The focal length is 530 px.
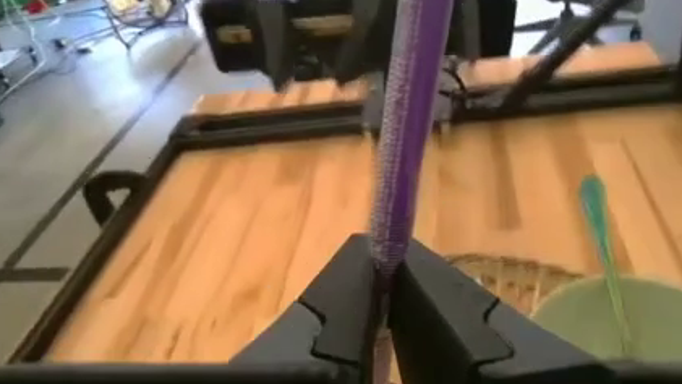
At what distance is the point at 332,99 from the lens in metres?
0.86

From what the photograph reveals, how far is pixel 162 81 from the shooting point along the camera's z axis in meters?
3.66

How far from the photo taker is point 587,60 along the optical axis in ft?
2.54

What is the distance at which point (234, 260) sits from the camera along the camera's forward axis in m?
0.61

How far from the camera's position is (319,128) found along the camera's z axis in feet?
2.58

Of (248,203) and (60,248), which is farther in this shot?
(60,248)

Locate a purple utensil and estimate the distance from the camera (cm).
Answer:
[405, 102], 8.1 cm

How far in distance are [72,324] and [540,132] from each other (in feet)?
2.00

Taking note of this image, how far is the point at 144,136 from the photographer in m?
3.02

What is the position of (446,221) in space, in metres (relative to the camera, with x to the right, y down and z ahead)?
(0.117, 0.032, 0.587)

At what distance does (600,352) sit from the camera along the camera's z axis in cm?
38.4

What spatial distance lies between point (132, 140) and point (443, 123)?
269.4 centimetres

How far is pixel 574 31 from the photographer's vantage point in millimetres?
638

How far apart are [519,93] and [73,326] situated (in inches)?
24.41

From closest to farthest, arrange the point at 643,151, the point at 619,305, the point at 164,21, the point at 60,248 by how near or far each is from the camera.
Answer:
1. the point at 619,305
2. the point at 643,151
3. the point at 60,248
4. the point at 164,21

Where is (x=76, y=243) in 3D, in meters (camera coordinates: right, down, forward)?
(-1.175, 0.229, 2.323)

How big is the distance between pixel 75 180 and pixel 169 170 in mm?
2302

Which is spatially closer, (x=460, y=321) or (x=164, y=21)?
(x=460, y=321)
